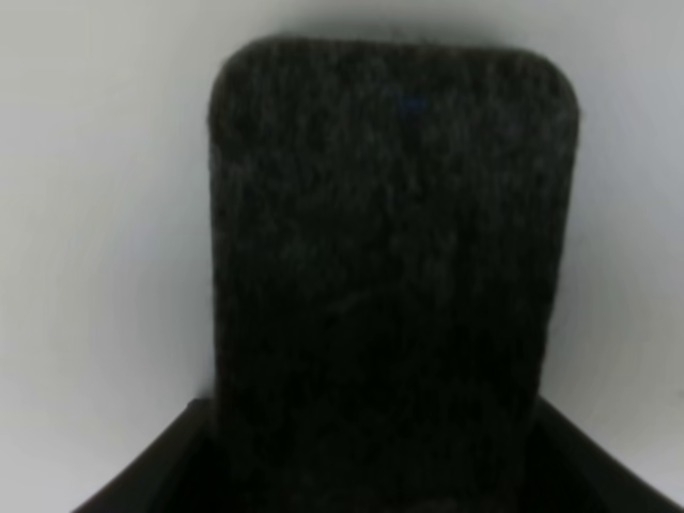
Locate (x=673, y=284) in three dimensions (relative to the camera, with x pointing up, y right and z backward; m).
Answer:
(-0.005, 0.056, -0.111)

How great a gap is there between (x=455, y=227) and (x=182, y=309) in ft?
0.162

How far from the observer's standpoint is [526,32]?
101 millimetres

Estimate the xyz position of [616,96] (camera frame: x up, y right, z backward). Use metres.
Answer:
(0.025, 0.044, -0.104)

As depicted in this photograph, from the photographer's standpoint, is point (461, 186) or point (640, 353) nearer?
point (461, 186)

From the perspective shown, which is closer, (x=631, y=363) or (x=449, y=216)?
(x=449, y=216)

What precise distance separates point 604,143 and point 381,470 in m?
0.063

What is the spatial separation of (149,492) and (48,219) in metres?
0.050

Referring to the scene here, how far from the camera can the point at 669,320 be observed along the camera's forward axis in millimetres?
112

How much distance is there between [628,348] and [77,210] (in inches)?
3.80

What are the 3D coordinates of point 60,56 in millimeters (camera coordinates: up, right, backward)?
(30, -43, -101)

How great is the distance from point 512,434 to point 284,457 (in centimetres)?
3.3

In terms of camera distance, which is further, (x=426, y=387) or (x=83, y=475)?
(x=83, y=475)

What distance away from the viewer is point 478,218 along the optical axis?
0.086 metres

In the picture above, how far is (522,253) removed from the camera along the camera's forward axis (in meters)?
0.088

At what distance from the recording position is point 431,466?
0.095 m

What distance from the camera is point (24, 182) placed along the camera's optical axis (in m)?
0.107

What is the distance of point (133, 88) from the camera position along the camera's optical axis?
0.102 meters

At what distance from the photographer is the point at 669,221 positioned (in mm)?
109

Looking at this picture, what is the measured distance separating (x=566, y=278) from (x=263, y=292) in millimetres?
55

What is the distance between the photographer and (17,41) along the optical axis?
10.1 centimetres
